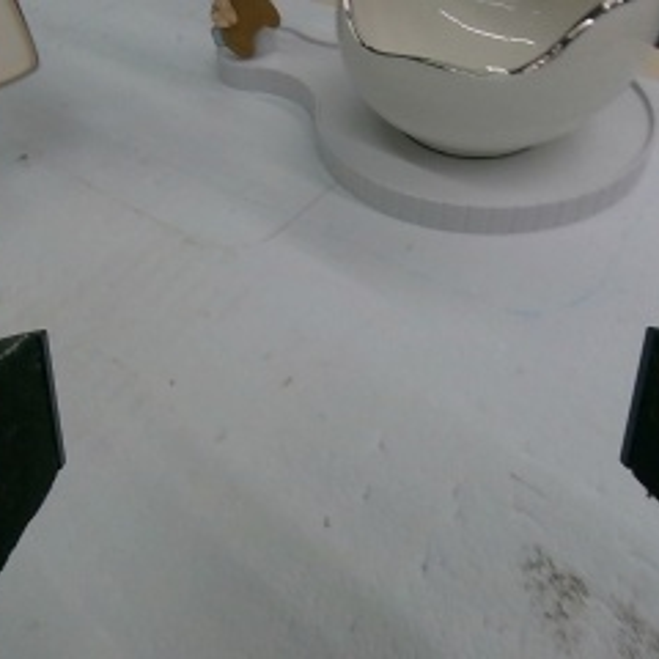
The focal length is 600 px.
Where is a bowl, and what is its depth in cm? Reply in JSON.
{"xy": [484, 75], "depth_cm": 22.1}
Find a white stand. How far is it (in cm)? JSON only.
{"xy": [534, 190], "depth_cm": 26.1}
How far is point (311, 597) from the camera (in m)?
0.174
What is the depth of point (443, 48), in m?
0.308
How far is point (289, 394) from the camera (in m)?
0.221
